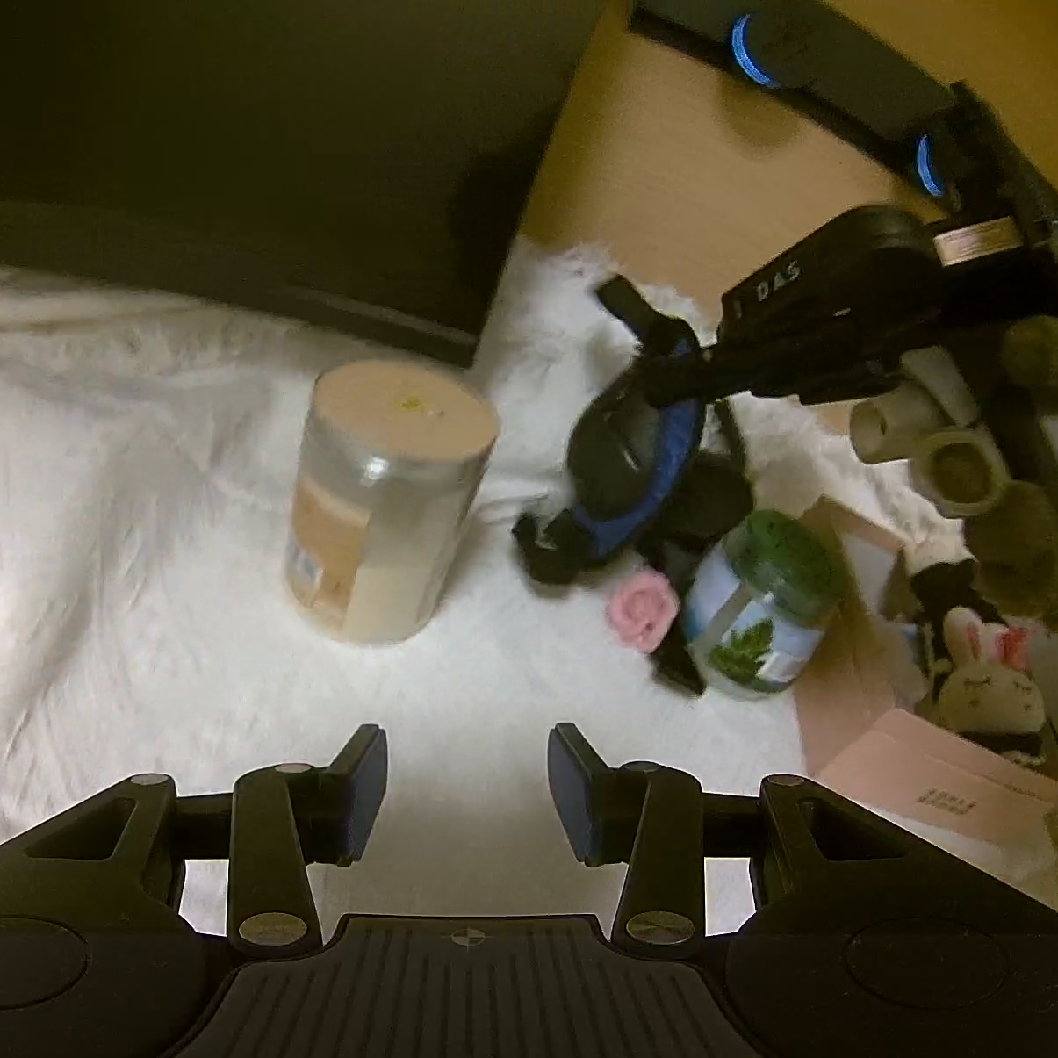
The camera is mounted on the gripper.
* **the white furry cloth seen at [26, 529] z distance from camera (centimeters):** 21.8
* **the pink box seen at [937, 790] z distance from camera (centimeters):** 27.9
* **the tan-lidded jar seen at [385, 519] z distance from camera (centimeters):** 23.6
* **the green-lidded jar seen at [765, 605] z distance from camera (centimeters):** 28.6
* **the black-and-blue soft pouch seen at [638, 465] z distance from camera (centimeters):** 27.9
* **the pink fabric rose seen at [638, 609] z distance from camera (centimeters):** 32.2
